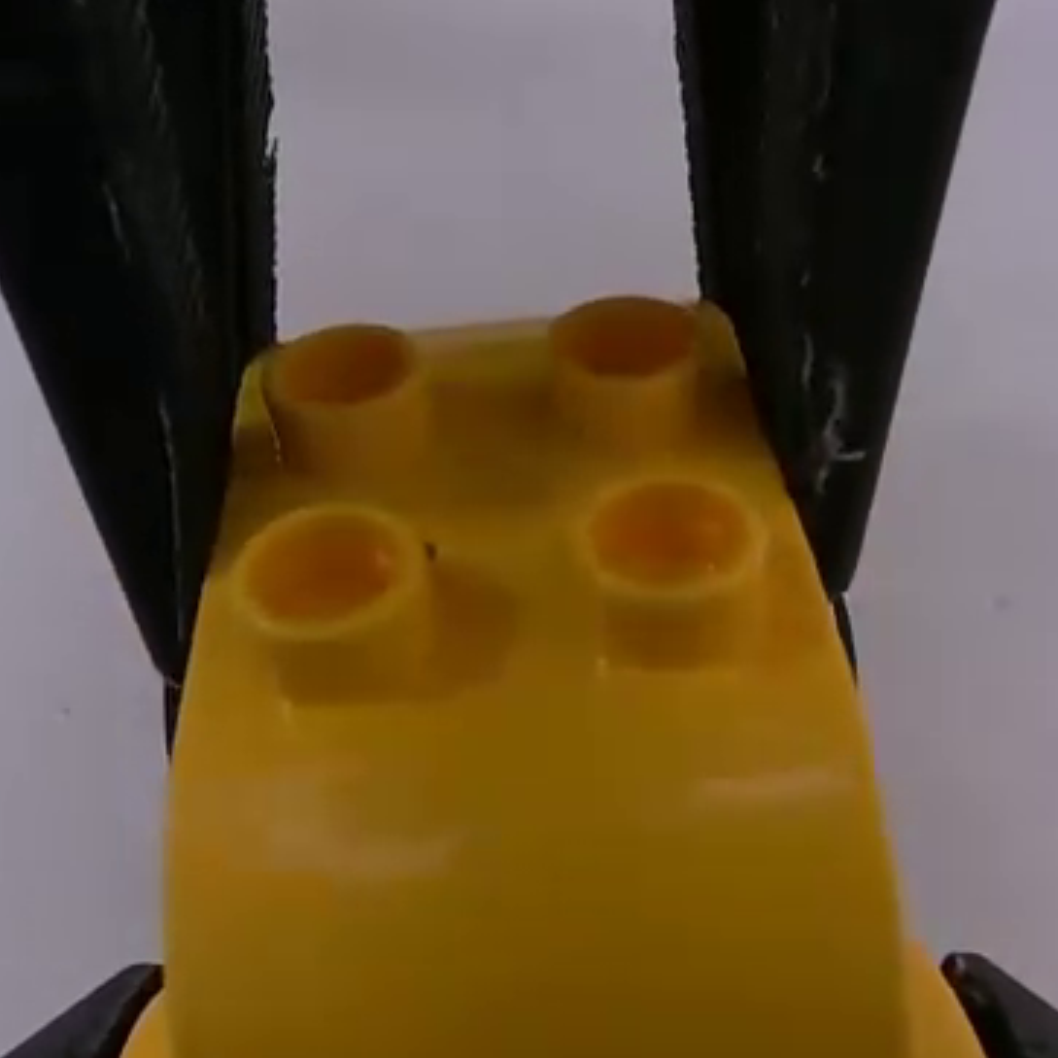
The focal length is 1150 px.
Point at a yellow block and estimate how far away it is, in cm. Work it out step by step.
Pixel: (531, 904)
Edges: (172, 818), (868, 744)
Size in pixels = sqrt((868 - 172)^2 + (818 - 744)^2) = 700 px
Actual size ≈ 3.3 cm
Depth = focal length * actual size / size in pixels = 1150 * 3.3 / 700 = 5.4 cm
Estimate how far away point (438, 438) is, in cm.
6.7
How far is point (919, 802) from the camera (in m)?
0.122
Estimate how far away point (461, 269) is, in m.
0.192
